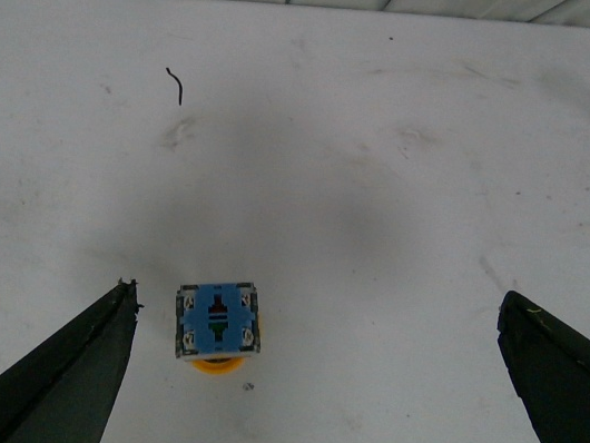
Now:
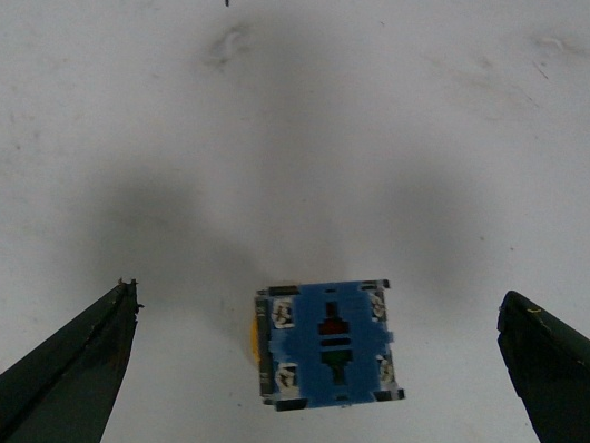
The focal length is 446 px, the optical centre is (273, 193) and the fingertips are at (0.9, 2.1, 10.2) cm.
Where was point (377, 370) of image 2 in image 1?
[242, 334]
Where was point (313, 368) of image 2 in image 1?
[203, 332]
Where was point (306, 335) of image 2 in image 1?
[201, 313]
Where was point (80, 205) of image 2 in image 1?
[65, 244]
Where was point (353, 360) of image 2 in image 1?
[228, 327]
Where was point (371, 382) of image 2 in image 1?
[237, 340]
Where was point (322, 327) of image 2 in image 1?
[211, 308]
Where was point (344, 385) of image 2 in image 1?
[221, 342]
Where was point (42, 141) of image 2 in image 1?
[41, 199]
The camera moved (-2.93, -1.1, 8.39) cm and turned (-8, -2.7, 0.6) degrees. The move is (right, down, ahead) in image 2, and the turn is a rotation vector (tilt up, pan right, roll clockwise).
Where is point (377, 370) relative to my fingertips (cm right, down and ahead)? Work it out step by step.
In image 1: (242, 334)
Lens distortion: small
Without the rotation = (242, 334) rotated by (8, 2.7, -0.6) degrees = (265, 268)
Disparity in x = 265 - 377 = -112 px
Pixels from centre = 265 - 273 = -8 px
Depth = (focal length * move right - pixels from centre * move ahead) / disparity = (446 * (-2.93) - (-8) * 8.39) / (-112) = (-1306.78 - (-67.12)) / (-112) = -1239.66 / (-112) = 11.1 cm
Right of the camera = (x - centre x) * depth / focal length = (377 - 273) * 11.1 / 446 = 2.6 cm
Down from the camera = (y - centre y) * depth / focal length = (370 - 193) * 11.1 / 446 = 4.4 cm
Offset = (right, down, depth) - fingertips = (2.6, 4.4, 11.1) - (0.9, 2.1, 10.2) = (1.7, 2.3, 0.9) cm
If I closed now, would that point be between the fingertips? no
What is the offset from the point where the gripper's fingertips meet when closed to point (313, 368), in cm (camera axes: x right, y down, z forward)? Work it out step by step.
In image 1: (203, 332)
Lens distortion: small
Without the rotation = (203, 332) rotated by (8, 2.7, -0.6) degrees = (227, 266)
Disparity in y = 266 - 368 = -102 px
Pixels from centre = 266 - 193 = 73 px
Depth = (focal length * move down - pixels from centre * move ahead) / disparity = (446 * (-1.1) - 73 * 8.39) / (-102) = (-490.6 - 612.47) / (-102) = -1103.07 / (-102) = 10.8 cm
Right of the camera = (x - centre x) * depth / focal length = (313 - 273) * 10.8 / 446 = 1.0 cm
Down from the camera = (y - centre y) * depth / focal length = (368 - 193) * 10.8 / 446 = 4.2 cm
Offset = (right, down, depth) - fingertips = (1.0, 4.2, 10.8) - (0.9, 2.1, 10.2) = (0.1, 2.1, 0.6) cm
If I closed now, would that point be between the fingertips? no
